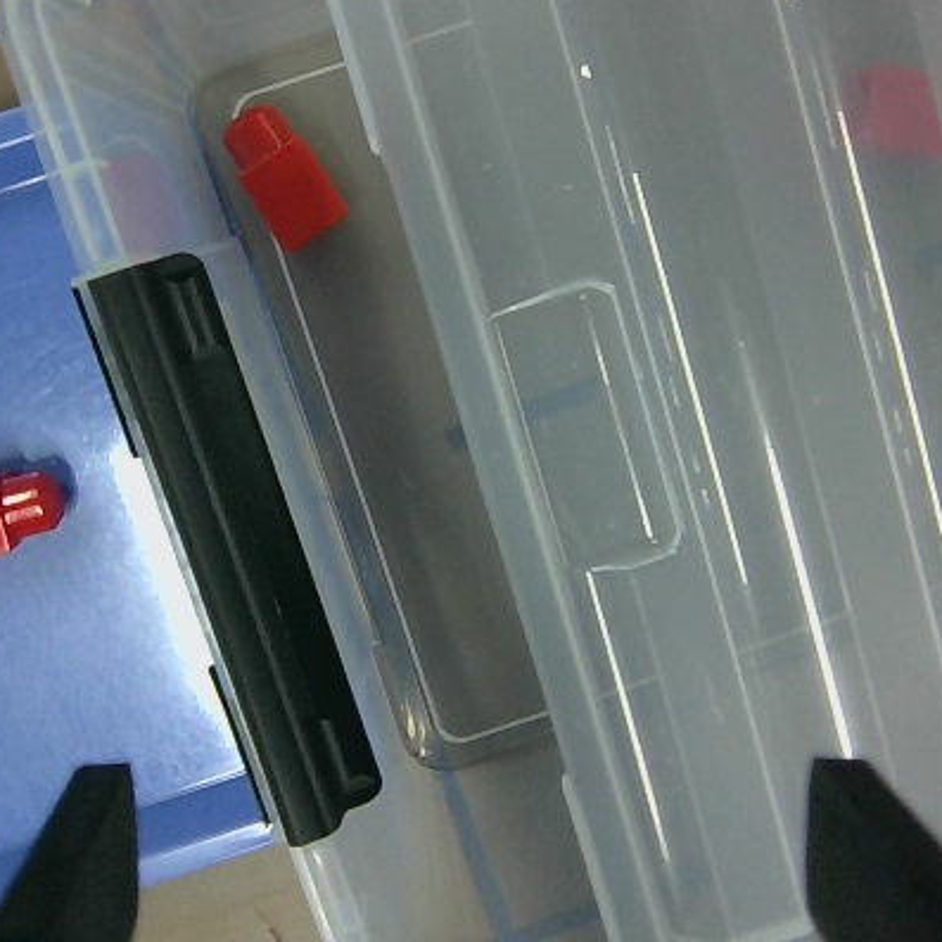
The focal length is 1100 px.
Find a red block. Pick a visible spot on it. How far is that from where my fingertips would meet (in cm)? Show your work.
Where the fingertips would meet: pixel (477, 771), depth: about 16.0 cm
Red block: pixel (283, 176), depth: about 44.2 cm
Ahead = object depth - fingertip depth = 44.2 - 16.0 = 28.2 cm
Right of the fingertips: about -5.7 cm
Down from the fingertips: about -13.7 cm
Straight-line distance = sqrt(ahead^2 + right^2 + down^2) = sqrt(28.2^2 + (-5.7)^2 + (-13.7)^2) = 31.9 cm
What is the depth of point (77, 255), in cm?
31.9
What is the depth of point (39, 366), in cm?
48.3
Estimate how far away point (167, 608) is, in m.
0.499
